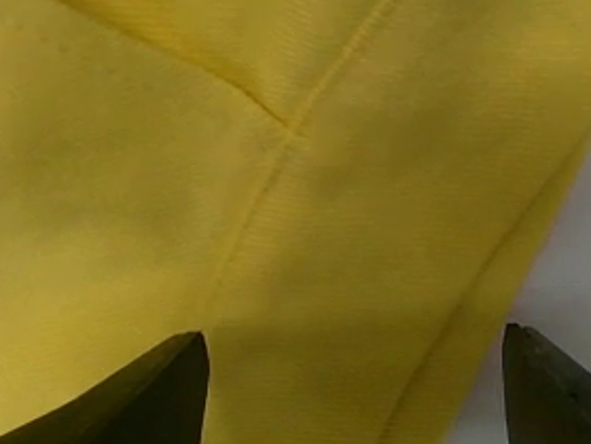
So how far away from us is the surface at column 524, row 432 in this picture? 128 mm
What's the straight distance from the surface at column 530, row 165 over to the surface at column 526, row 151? 3 mm
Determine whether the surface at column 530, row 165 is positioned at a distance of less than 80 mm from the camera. No
